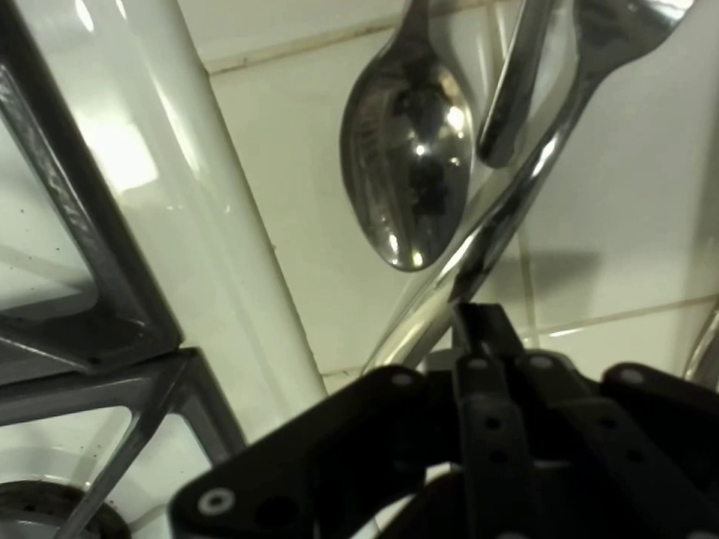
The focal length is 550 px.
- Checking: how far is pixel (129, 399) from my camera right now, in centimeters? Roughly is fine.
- Its depth is about 21 centimeters.
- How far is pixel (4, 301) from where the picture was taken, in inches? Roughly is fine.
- Estimated at 9 inches.
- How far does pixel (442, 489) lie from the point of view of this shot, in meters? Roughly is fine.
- I'd estimate 0.09 meters.
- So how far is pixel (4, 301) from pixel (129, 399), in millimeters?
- It comes to 74 millimeters.
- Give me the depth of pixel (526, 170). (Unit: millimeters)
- The depth is 163 millimeters.
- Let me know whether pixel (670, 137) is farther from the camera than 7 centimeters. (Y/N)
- Y
